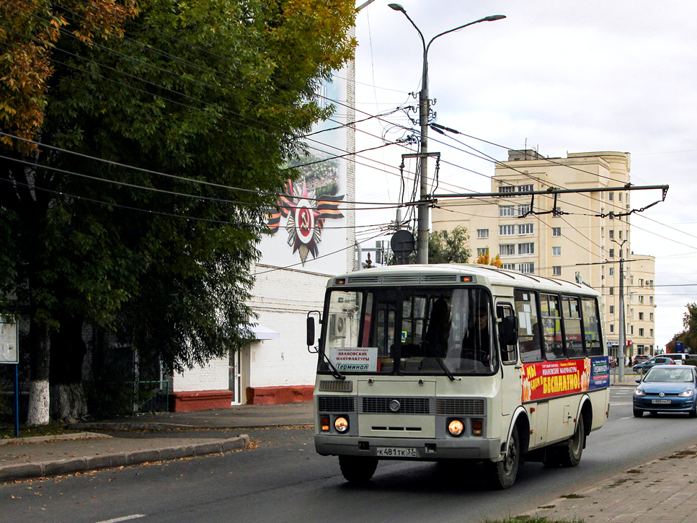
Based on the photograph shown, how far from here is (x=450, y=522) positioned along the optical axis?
889 cm

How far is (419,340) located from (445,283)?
78cm

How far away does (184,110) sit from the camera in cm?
1716

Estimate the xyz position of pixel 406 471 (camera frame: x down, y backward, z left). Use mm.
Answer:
(3085, -13161, -849)

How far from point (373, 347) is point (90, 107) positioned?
7797 millimetres

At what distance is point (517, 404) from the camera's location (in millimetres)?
11102

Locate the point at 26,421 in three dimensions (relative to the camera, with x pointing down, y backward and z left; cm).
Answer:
(358, -2044, 719)

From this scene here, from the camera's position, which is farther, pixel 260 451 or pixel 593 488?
pixel 260 451

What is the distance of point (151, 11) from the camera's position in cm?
1696

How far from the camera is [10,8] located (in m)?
14.1

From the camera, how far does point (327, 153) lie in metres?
35.4

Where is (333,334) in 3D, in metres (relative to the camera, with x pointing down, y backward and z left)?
(0.92, -11.32, 0.19)

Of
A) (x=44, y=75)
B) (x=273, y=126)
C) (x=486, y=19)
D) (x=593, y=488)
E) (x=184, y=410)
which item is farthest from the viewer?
(x=184, y=410)

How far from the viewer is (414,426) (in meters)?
10.6

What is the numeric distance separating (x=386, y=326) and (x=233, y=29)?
8474mm

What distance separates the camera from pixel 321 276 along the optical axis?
119 ft

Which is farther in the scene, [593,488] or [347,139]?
[347,139]

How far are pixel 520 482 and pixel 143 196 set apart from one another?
9.40 metres

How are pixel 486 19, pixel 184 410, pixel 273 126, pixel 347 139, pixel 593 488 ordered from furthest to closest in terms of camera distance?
pixel 347 139 > pixel 184 410 > pixel 486 19 > pixel 273 126 > pixel 593 488

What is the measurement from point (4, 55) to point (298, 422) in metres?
12.6

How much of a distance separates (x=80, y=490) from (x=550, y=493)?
588cm

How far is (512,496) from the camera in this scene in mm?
10625

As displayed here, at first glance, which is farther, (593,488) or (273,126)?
(273,126)
